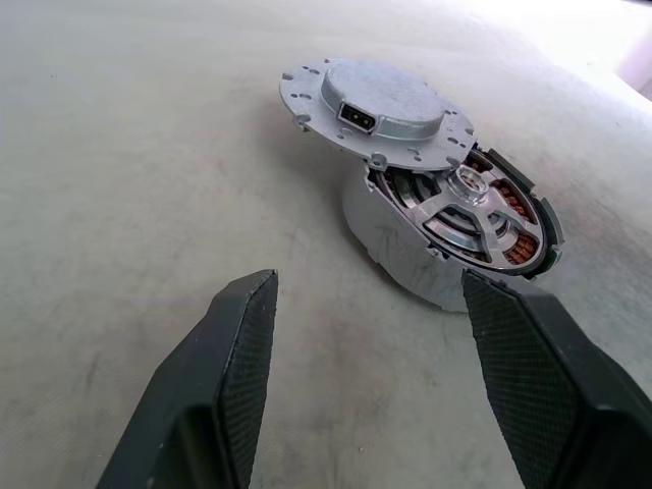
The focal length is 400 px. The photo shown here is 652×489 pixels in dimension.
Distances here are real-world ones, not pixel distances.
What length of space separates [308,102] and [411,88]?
54mm

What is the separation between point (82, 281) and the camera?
11.9 centimetres

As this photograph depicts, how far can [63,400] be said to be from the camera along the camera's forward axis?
0.097 metres

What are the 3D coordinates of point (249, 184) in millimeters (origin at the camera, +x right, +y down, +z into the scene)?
(-32, -27, 172)

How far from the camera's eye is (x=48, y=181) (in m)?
0.140

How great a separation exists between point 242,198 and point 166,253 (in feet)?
0.138

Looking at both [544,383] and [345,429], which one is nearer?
[544,383]

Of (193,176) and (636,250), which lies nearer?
(193,176)

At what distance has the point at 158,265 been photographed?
0.132 meters

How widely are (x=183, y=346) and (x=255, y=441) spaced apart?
0.090ft

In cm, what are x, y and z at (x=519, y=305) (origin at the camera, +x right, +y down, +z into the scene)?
(3.7, 1.1, 7.6)

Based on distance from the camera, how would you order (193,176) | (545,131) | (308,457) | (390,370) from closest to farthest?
1. (308,457)
2. (390,370)
3. (193,176)
4. (545,131)

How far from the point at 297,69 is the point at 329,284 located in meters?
0.106

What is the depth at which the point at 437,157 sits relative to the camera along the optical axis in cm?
16.7

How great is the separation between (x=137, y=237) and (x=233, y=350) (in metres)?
0.088

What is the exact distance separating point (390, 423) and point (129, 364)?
0.077 metres

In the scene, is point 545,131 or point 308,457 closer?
point 308,457

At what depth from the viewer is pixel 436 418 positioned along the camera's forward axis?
12.7 cm

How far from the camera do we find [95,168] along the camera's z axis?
151 millimetres

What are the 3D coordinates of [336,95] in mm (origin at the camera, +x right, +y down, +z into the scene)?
(5, -62, 164)

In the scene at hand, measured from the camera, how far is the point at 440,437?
0.404 ft

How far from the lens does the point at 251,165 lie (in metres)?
0.181

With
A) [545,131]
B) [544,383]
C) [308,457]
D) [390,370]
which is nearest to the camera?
[544,383]
